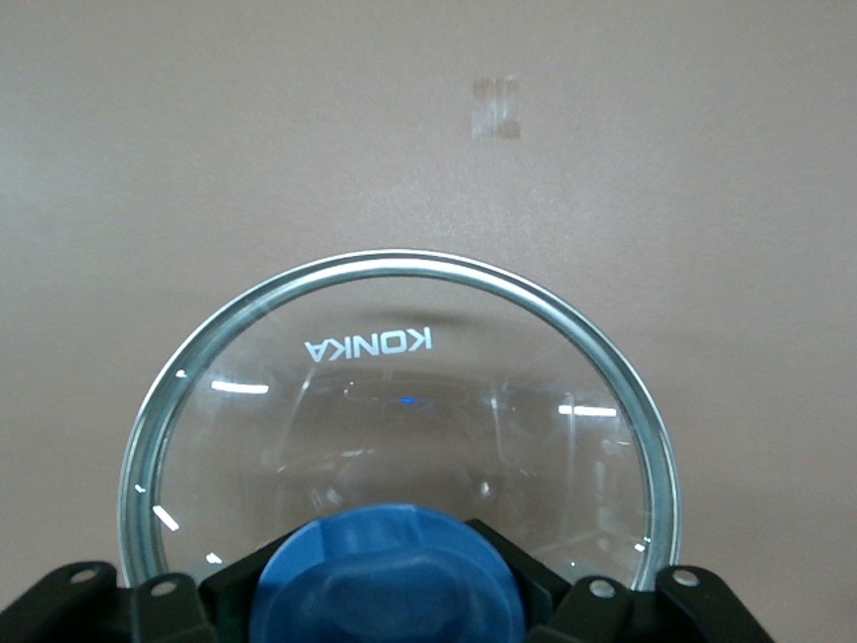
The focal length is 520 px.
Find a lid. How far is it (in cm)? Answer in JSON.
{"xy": [391, 375], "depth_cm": 25.3}
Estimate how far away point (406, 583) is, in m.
0.112
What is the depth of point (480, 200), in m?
0.253
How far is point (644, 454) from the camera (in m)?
0.163
